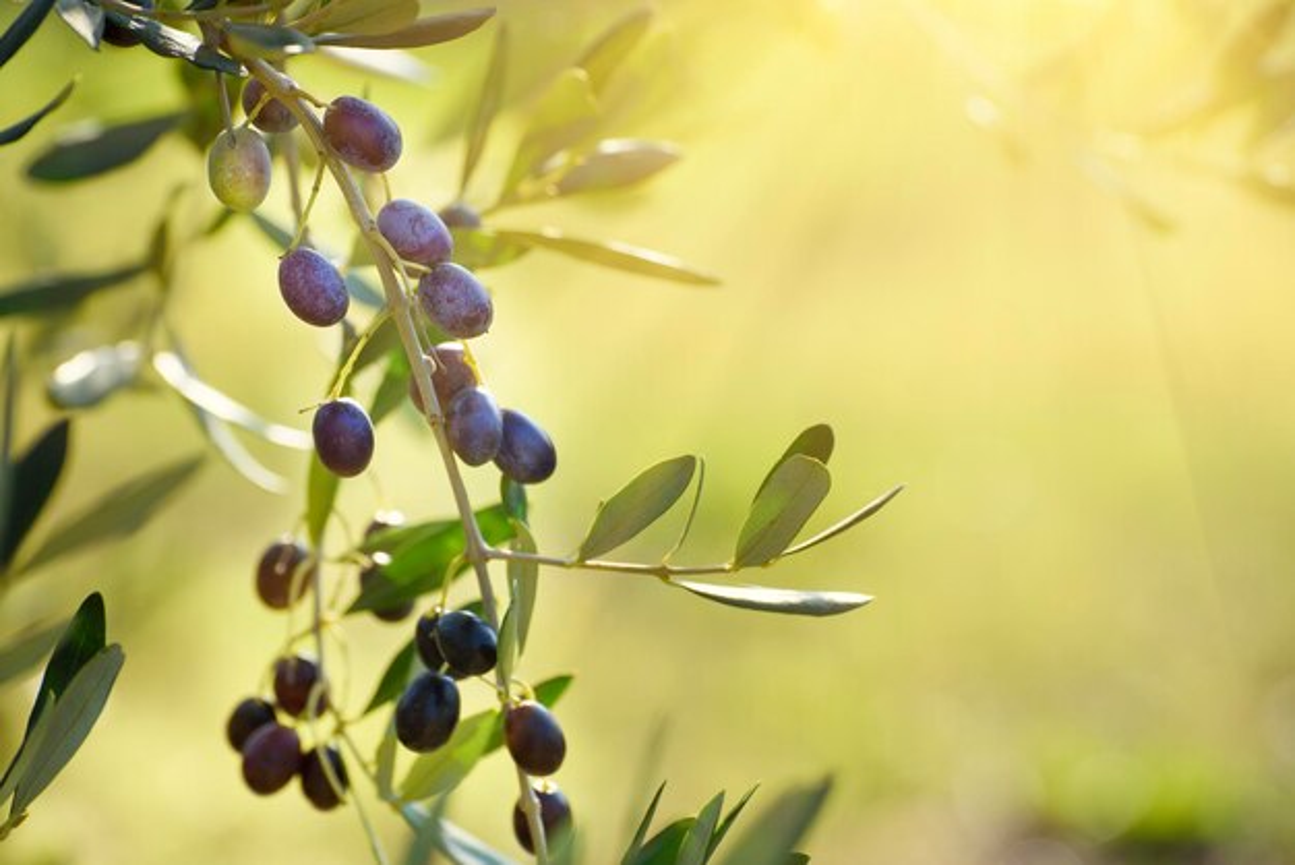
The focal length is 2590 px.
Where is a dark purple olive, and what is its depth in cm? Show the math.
Position in the image: (313, 288)
Opposite edges: (288, 253), (338, 321)
Apparent span = √((338 − 288)² + (321 − 253)²) = 84 px
Physical span ≈ 1.8 cm
Distance = focal length × physical span / apparent span = 2590 × 1.8 / 84 = 55.5 cm
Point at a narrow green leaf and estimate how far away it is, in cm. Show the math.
Position in the image: (611, 255)
Opposite edges: (495, 230), (718, 280)
Apparent span = √((718 − 495)² + (280 − 230)²) = 229 px
Physical span ≈ 5.5 cm
Distance = focal length × physical span / apparent span = 2590 × 5.5 / 229 = 62.2 cm
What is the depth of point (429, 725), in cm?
57.8
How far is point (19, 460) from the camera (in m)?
0.707
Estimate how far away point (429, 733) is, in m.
0.579
